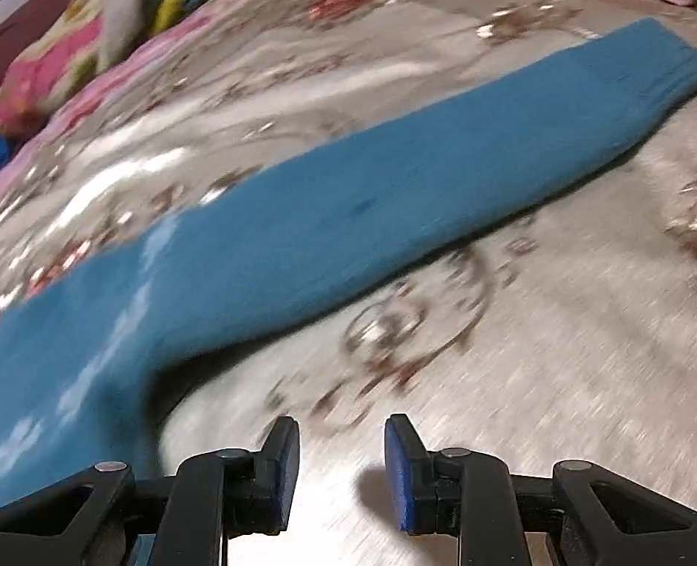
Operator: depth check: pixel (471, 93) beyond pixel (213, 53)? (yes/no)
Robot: No
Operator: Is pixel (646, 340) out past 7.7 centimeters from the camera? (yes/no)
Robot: Yes
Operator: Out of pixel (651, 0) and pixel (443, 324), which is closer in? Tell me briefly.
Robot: Out of pixel (651, 0) and pixel (443, 324), closest to the camera is pixel (443, 324).
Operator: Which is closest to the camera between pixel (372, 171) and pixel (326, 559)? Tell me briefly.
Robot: Between pixel (372, 171) and pixel (326, 559), the one that comes first in depth is pixel (326, 559).
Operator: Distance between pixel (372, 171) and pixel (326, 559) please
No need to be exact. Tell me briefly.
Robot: The distance separating pixel (372, 171) and pixel (326, 559) is roughly 19 centimeters.
